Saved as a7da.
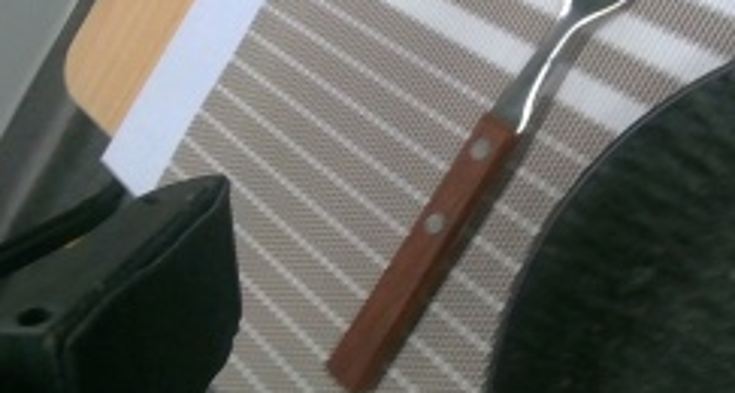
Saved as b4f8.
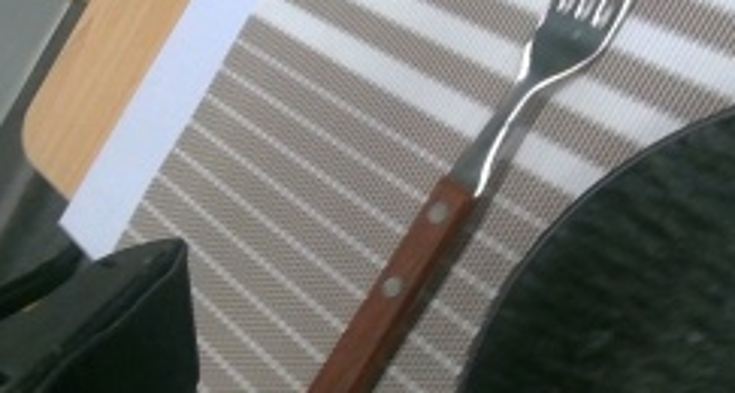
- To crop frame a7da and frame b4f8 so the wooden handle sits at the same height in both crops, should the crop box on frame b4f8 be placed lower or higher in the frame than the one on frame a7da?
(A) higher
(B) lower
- B
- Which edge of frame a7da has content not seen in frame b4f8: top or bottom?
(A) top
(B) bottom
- B
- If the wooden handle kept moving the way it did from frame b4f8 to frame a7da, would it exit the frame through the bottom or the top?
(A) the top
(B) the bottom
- A
